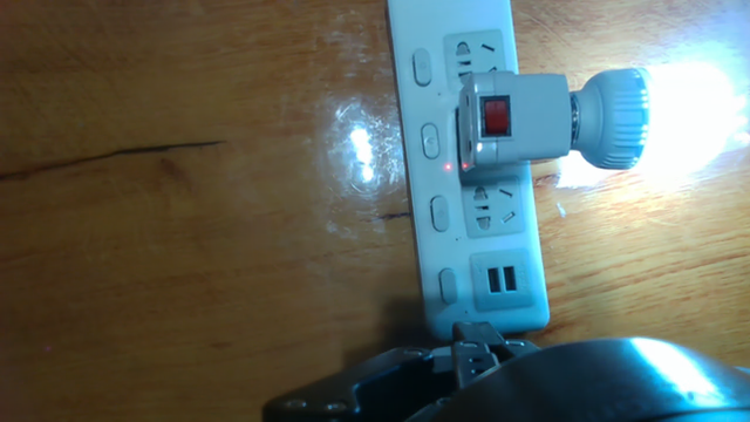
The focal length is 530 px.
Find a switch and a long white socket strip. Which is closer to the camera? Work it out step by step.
Switch: at (496, 104), depth ≈ 24.2 cm
Long white socket strip: at (481, 270), depth ≈ 30.4 cm
Depths: 24.2 < 30.4
Closer to the camera: switch
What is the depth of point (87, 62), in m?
0.339
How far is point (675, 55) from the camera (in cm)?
33.5
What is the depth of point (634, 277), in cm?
33.3
